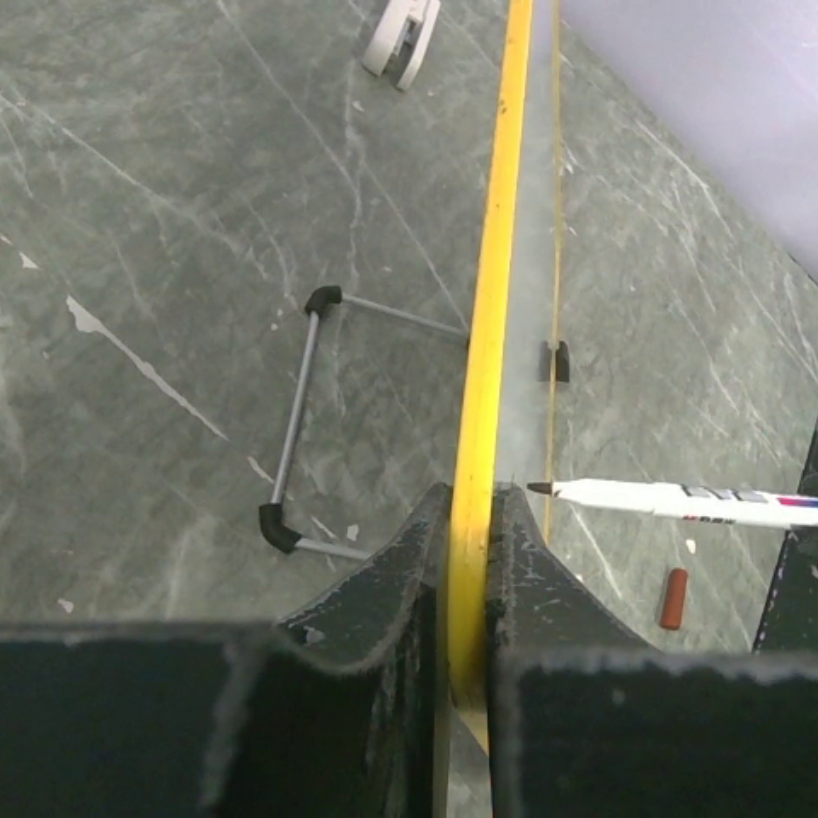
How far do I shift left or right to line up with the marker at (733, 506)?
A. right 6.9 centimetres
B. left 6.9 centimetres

A. right 6.9 centimetres

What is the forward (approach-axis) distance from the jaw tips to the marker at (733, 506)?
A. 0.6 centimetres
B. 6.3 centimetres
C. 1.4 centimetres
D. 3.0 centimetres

D. 3.0 centimetres

